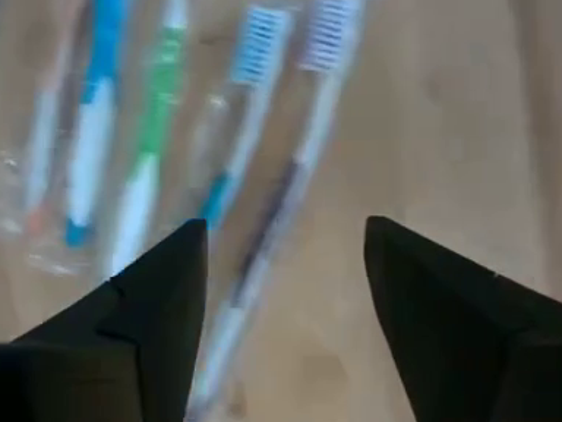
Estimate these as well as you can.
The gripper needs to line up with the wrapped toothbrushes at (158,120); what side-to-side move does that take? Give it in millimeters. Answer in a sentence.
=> Centering the tool tip on the wrapped toothbrushes at (158,120) calls for a sideways translation of 48 mm to the left.
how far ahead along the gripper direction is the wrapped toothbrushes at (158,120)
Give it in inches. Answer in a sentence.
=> Along where the gripper points, the separation between its tips and the wrapped toothbrushes at (158,120) is 3.5 in.
